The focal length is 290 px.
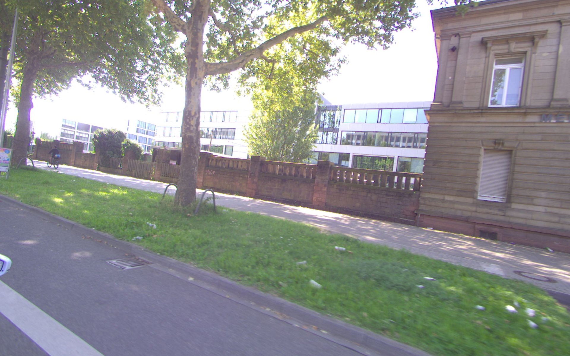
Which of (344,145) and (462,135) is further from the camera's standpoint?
(344,145)

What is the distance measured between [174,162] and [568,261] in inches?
945

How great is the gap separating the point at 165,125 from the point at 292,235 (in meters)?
78.5

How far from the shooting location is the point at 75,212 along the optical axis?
692 cm

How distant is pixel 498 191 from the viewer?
1236 cm

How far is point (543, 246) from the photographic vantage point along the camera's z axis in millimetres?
11230

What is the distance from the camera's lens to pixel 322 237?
7.75 meters

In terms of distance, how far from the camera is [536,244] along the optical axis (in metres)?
11.3

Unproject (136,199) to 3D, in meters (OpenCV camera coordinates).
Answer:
(-5.42, 0.47, 10.60)

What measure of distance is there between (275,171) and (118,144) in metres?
18.4

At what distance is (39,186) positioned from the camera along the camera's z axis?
10.9m

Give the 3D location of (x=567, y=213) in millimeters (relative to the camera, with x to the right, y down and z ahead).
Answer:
(10580, 1006, 11009)

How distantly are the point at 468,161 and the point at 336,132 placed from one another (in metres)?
41.3

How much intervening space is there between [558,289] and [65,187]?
49.8 ft

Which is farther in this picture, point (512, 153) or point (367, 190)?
point (367, 190)

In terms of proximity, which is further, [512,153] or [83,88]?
[83,88]

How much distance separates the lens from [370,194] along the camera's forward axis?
1478cm

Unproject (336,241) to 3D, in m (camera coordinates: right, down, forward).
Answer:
(1.28, 1.36, 7.46)

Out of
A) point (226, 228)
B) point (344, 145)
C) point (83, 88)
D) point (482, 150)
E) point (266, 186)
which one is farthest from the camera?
point (344, 145)

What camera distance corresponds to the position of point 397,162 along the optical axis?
1845 inches

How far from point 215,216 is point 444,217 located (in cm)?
1004

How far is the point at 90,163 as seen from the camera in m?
28.8

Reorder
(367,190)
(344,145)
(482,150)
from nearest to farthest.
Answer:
1. (482,150)
2. (367,190)
3. (344,145)
